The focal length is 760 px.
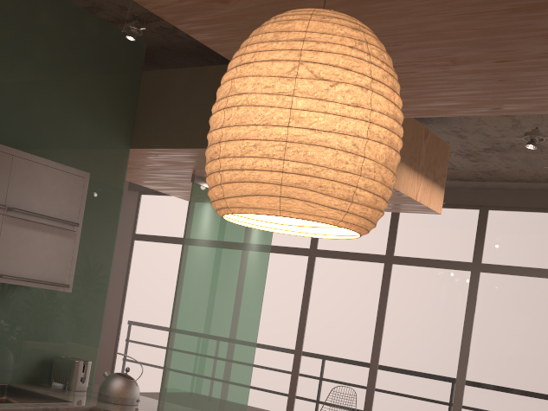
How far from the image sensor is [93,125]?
5211mm

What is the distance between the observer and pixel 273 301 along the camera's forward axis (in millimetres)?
9789

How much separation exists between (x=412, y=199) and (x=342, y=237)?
4345mm

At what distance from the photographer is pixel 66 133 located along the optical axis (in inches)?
197

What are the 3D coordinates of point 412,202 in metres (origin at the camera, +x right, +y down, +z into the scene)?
(1.08, -0.01, 6.14)

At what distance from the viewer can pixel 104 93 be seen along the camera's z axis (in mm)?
5295

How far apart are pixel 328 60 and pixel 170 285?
9447 millimetres

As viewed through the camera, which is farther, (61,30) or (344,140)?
(61,30)

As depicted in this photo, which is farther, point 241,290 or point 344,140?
point 241,290

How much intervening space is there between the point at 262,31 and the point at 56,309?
381 centimetres

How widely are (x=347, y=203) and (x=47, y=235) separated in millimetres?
3257

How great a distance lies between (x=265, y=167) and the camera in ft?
4.85

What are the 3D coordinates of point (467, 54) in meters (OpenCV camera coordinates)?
(0.82, -0.64, 3.39)

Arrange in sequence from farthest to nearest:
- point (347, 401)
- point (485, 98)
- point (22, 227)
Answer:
point (347, 401) > point (22, 227) > point (485, 98)

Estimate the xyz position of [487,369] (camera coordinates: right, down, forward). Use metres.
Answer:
(2.28, 1.77, 8.26)

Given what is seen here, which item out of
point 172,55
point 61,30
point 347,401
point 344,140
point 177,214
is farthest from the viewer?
point 177,214

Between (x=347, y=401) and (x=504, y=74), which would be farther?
(x=347, y=401)

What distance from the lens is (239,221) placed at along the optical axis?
1.76 m

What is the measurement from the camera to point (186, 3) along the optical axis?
323 cm

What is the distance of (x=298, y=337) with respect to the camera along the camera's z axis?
9.49 metres

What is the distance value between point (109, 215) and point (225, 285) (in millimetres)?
1630

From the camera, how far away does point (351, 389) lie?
899 centimetres

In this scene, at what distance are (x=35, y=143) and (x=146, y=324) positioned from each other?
6372 millimetres
